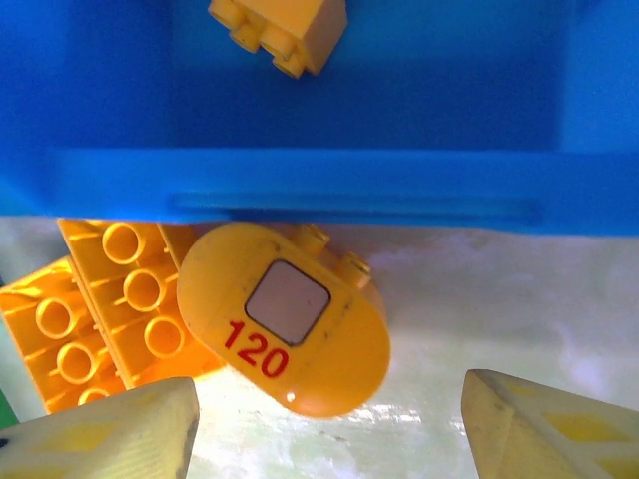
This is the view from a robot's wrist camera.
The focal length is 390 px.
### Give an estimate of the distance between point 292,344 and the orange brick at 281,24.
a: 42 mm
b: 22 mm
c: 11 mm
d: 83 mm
d: 83 mm

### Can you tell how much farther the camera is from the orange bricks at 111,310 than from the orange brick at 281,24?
26 mm

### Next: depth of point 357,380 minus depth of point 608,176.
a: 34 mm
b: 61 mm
a: 34 mm

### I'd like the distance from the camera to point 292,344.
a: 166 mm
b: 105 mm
b: 105 mm

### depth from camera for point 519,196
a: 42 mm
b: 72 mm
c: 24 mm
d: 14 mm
b: 72 mm

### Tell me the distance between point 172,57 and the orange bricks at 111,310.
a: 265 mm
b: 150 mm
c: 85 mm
c: 85 mm

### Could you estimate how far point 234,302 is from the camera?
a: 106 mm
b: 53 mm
a: 106 mm

